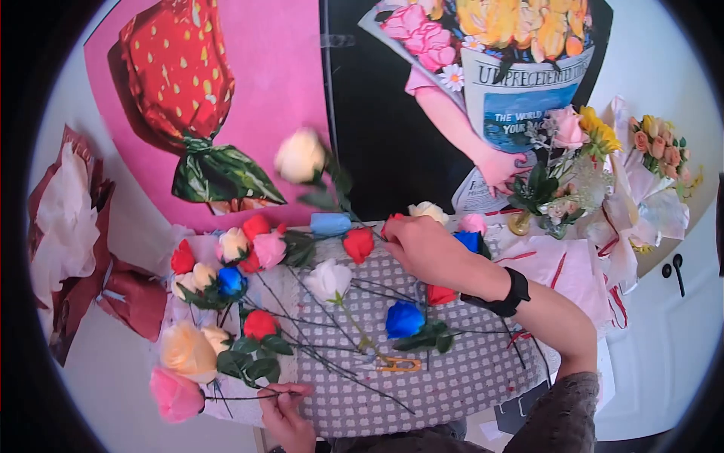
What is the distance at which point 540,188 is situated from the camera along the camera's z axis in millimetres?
360

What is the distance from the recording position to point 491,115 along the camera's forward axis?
0.30m

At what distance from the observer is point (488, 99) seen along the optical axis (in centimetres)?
27.3

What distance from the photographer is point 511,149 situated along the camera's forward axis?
0.36 meters

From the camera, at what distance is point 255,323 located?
288 millimetres

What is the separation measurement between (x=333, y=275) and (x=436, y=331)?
0.18 m

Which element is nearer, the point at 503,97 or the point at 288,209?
the point at 503,97

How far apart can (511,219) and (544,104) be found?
28.5 cm

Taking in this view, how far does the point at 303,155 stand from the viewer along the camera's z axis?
0.772 ft

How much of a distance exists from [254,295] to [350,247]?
7.99 inches

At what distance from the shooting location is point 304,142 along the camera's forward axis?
0.23 metres

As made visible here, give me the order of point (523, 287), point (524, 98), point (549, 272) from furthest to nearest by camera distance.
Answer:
point (549, 272) → point (524, 98) → point (523, 287)

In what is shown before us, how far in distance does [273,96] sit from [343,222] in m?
0.25

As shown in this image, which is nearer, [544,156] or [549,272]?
[544,156]

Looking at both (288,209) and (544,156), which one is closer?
(544,156)

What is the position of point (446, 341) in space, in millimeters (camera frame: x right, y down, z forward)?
(98, 176, 309)

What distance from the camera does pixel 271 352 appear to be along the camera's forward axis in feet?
0.97

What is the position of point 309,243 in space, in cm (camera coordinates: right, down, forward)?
(-12.6, 3.3, 39.7)

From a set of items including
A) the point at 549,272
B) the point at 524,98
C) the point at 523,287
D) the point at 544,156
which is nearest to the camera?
the point at 523,287

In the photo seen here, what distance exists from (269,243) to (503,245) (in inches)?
17.93

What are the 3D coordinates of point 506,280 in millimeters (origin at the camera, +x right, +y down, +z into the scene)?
(142, 63, 232)

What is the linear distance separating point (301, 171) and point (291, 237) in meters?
0.18

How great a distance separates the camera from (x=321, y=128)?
0.29m
